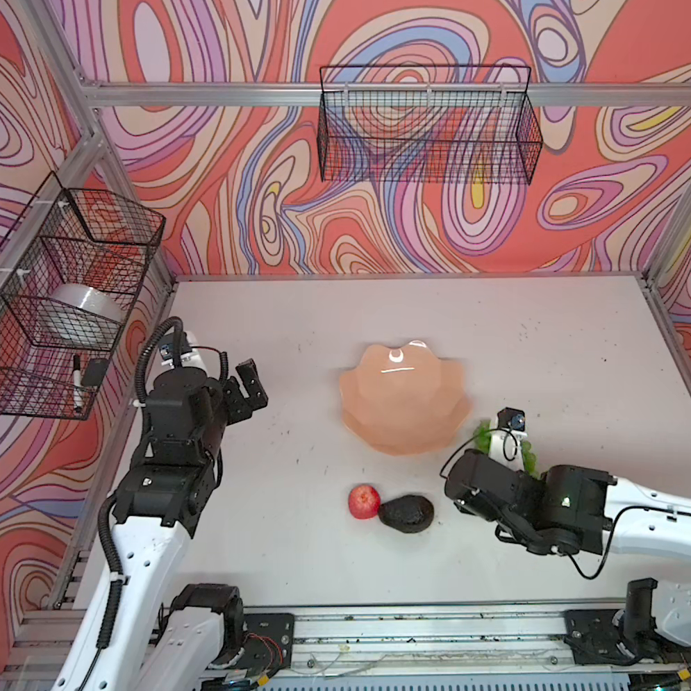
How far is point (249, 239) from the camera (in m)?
1.19
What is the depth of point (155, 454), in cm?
55.9
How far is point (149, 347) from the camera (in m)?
0.52
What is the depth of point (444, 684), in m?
0.72
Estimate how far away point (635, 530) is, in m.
0.48
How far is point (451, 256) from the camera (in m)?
1.25
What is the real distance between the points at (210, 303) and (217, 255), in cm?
11.8
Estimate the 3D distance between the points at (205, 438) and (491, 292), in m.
0.81
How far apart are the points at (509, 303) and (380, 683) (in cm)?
79.4
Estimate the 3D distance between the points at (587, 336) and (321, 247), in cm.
64.1
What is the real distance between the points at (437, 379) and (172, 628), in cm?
59.7
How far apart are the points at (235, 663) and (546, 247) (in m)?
1.03
